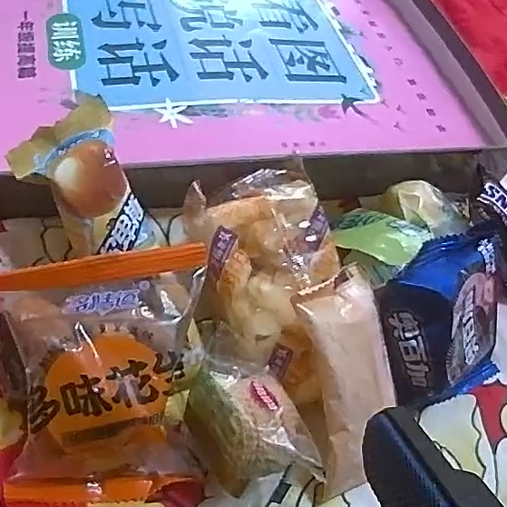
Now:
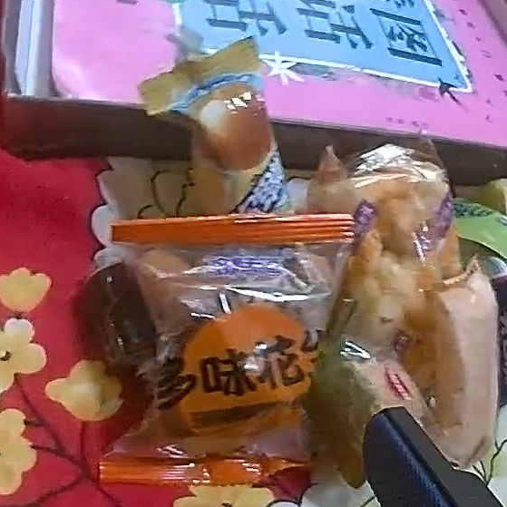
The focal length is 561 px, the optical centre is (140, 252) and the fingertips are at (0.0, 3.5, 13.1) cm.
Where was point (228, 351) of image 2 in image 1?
[82, 376]
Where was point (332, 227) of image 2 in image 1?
[185, 256]
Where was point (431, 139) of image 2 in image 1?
[308, 156]
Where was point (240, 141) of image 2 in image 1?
[91, 191]
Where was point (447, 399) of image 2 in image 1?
[328, 406]
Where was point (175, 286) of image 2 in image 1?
[38, 324]
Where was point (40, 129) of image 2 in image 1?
out of view
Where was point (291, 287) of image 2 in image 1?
[144, 316]
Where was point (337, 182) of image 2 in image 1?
[202, 214]
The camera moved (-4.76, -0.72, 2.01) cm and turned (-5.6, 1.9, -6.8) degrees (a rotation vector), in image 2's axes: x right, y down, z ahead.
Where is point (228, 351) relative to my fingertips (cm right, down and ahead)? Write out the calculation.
Same point in image 1: (82, 376)
Lens distortion: small
Without the rotation = (82, 376) rotated by (5.6, -1.9, 6.8) degrees = (53, 311)
Disparity in x = 53 - 228 = -175 px
Pixels from centre = 53 - 140 = -87 px
Depth = (focal length · move right - pixels from centre · move ahead) / disparity = (561 · (-4.76) - (-87) · 2.01) / (-175) = (-2670.36 - (-174.87)) / (-175) = -2495.49 / (-175) = 14.3 cm
Right of the camera = (x - centre x) · depth / focal length = (228 - 140) · 14.3 / 561 = 2.2 cm
Down from the camera = (y - centre y) · depth / focal length = (351 - 252) · 14.3 / 561 = 2.5 cm
From the fingertips = (right, down, depth) - fingertips = (2.2, 2.5, 14.3) - (0.0, 3.5, 13.1) = (2.2, -1.0, 1.2) cm
Between the fingers? maybe
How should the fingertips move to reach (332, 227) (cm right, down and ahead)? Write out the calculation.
Same point in image 1: (185, 256)
Lens distortion: small
Without the rotation = (185, 256) rotated by (5.6, -1.9, 6.8) degrees = (169, 205)
Disparity in x = 169 - 332 = -163 px
Pixels from centre = 169 - 140 = 29 px
Depth = (focal length · move right - pixels from centre · move ahead) / disparity = (561 · (-4.76) - 29 · 2.01) / (-163) = (-2670.36 - 58.29) / (-163) = -2728.65 / (-163) = 16.7 cm
Right of the camera ≈ 6.0 cm
Down from the camera ≈ -0.8 cm
From the fingertips = (right, down, depth) - fingertips = (6.0, -0.8, 16.7) - (0.0, 3.5, 13.1) = (6.0, -4.3, 3.6) cm
Between the fingers? no
